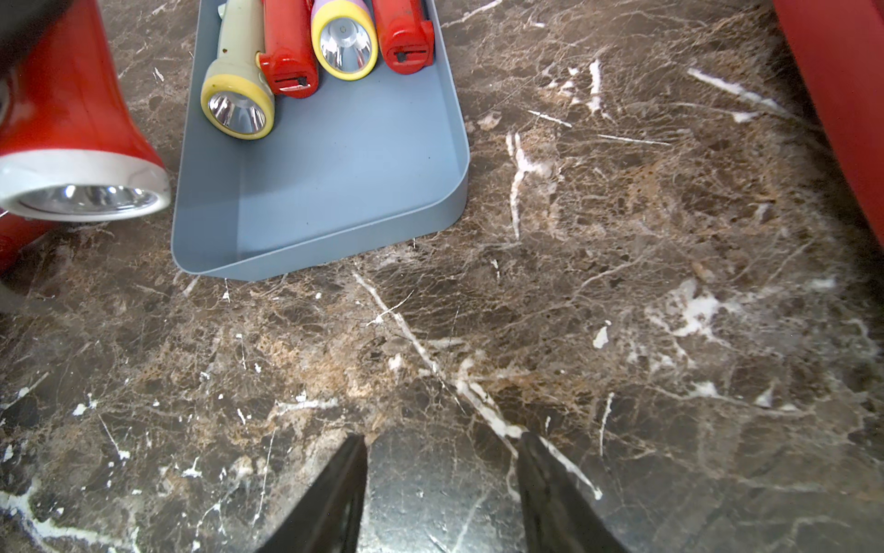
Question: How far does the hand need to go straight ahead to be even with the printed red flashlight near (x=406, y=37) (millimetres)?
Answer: Something like 191 millimetres.

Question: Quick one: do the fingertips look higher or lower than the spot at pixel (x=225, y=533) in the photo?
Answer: In the photo, the fingertips appear higher than the spot at pixel (x=225, y=533).

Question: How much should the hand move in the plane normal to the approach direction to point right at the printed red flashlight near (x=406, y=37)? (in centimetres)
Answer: Move the gripper 2.4 centimetres left and 12.8 centimetres up.

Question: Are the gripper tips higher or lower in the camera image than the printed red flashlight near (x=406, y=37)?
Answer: The gripper tips are lower in the camera image.

